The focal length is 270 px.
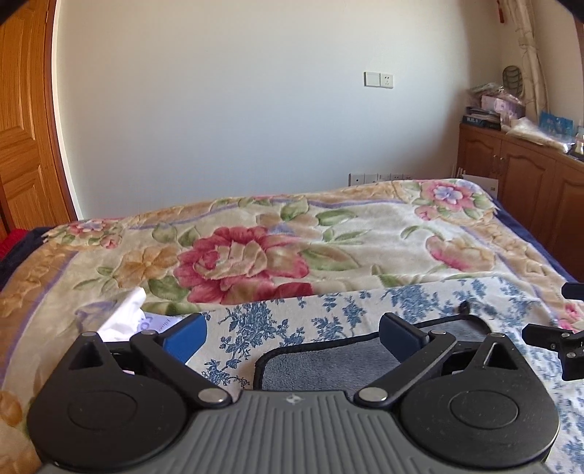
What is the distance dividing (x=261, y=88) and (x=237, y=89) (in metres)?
0.128

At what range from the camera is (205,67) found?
1121 millimetres

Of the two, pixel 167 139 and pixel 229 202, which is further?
pixel 167 139

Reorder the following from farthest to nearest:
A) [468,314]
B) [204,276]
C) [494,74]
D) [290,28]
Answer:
[494,74] > [290,28] > [204,276] > [468,314]

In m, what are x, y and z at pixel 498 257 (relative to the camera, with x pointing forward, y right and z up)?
(0.477, 0.448, -0.012)

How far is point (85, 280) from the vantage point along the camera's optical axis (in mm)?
460

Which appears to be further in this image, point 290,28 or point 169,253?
point 290,28

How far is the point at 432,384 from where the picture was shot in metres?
0.061

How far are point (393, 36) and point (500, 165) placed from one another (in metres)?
0.937

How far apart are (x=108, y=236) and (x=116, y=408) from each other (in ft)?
2.477

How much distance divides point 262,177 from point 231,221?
2.912ft

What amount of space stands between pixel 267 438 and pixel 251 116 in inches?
58.22

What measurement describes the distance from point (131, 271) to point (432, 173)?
1702 millimetres

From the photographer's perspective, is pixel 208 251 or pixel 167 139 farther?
pixel 167 139

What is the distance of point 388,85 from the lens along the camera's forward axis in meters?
1.254

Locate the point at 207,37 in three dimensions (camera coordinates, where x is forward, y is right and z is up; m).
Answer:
(1.029, -0.456, 1.122)

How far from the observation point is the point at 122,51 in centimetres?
96.0

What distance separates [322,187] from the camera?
1.543 m

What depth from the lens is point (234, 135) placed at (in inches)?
52.70

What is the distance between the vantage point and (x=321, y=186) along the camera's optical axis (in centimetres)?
153.9

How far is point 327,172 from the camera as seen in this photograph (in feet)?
4.921

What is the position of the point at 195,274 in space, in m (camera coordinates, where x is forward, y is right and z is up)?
(0.498, -0.192, -0.041)

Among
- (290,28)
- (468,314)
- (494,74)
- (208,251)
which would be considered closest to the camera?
(468,314)
